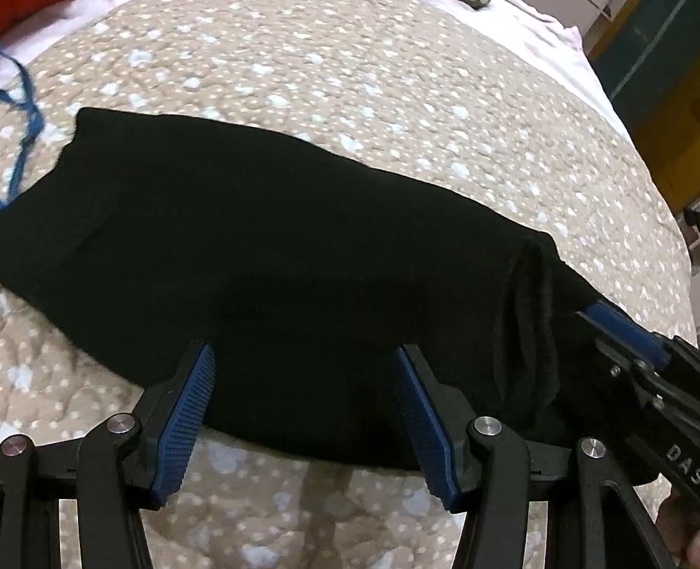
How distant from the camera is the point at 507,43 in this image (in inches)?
23.44

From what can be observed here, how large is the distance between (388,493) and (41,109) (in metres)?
0.29

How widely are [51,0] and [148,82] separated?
17.7 centimetres

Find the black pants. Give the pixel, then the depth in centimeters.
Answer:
(245, 251), 15.1 centimeters

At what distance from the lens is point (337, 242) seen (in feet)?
0.55

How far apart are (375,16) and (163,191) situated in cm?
39.3

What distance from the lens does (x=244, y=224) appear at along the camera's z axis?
6.13 inches

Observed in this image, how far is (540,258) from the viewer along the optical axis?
0.20 meters

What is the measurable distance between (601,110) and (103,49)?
86.6 cm

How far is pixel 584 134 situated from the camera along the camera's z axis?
45.5 cm

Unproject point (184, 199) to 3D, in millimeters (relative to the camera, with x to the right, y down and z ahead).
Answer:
(-70, -36, 149)

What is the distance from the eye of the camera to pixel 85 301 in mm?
116

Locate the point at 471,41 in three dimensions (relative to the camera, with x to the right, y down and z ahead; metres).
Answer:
(0.193, -0.352, 0.465)

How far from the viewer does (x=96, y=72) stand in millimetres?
190

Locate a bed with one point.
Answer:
(430, 116)

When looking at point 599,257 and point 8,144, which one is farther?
point 599,257

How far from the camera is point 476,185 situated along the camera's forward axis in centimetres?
27.4

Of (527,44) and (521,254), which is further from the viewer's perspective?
(527,44)

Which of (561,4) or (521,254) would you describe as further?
(561,4)
